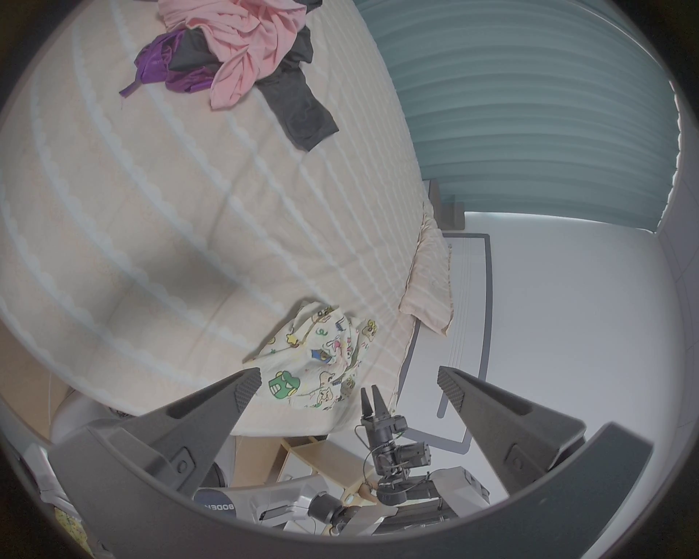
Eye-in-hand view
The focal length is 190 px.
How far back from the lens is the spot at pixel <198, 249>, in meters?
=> 0.198 meters.
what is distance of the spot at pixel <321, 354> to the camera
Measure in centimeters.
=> 31.9 centimeters.
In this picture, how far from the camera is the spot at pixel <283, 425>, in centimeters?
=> 31.8 centimeters.
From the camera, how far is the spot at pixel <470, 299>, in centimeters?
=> 107.6 centimeters.
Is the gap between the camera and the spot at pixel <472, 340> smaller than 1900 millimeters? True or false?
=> True.
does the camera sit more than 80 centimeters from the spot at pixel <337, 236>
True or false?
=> False.
